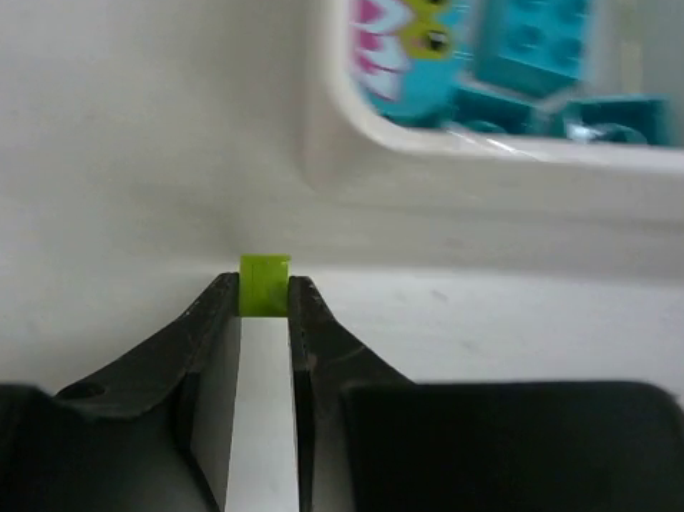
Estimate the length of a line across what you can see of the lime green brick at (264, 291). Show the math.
Physical size ≈ 1.5 cm
Opposite edges: (264, 255), (264, 316)
Apparent size = 316 − 255 = 61 px
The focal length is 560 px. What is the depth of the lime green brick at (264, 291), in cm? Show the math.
Depth = focal length × physical size ÷ apparent size = 560 × 1.5 ÷ 61 = 13.8 cm
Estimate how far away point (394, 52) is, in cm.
17.2
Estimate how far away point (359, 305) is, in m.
0.197
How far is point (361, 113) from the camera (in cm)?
10.7
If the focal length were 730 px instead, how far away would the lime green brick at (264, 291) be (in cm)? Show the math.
Depth = focal length × physical size ÷ apparent size = 730 × 1.5 ÷ 61 = 18.0 cm
